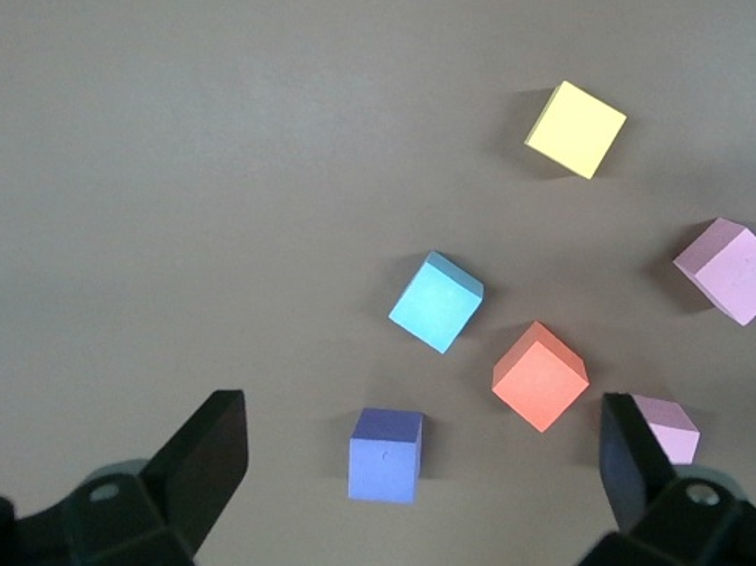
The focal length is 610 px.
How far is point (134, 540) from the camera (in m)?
0.086
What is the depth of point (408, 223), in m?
0.579
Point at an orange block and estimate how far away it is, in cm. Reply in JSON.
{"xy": [540, 375], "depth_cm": 52.7}
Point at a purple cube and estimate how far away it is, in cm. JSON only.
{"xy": [385, 454], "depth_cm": 54.4}
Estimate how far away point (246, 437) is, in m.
0.155
